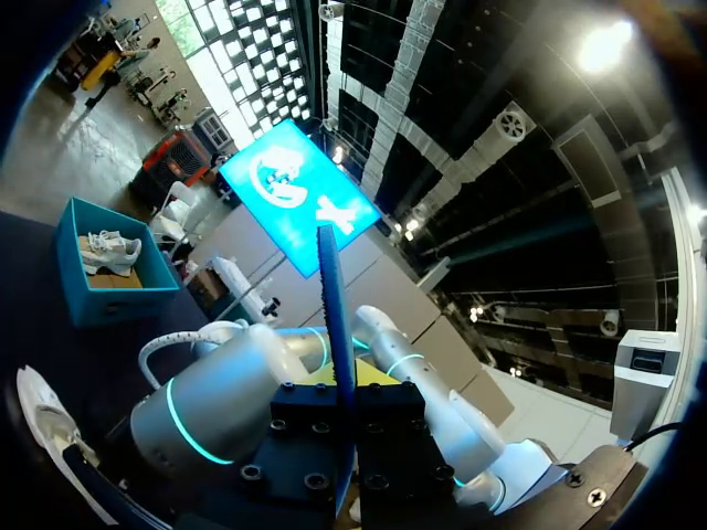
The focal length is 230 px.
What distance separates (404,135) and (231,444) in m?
5.687

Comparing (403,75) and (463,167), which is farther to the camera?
(463,167)

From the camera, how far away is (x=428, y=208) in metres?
5.988

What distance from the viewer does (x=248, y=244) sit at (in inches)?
91.68

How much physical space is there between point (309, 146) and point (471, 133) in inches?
145.82

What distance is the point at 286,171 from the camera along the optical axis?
1.406 m

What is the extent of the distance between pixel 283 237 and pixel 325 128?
22.872ft

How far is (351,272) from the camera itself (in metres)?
2.212

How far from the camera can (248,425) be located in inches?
5.20

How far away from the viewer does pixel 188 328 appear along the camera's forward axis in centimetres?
69.8

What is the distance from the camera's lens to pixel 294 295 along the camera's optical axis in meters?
2.190

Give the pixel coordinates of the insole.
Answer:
(335,309)

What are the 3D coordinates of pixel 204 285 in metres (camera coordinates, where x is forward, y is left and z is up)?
(1.639, 1.193, -0.121)

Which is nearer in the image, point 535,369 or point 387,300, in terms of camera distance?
point 387,300

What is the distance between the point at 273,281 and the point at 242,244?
1.859ft

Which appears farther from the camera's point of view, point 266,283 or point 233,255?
point 233,255

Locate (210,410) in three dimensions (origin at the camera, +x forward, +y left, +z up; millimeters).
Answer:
(125, 103, -102)

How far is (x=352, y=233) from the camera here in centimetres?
147.0
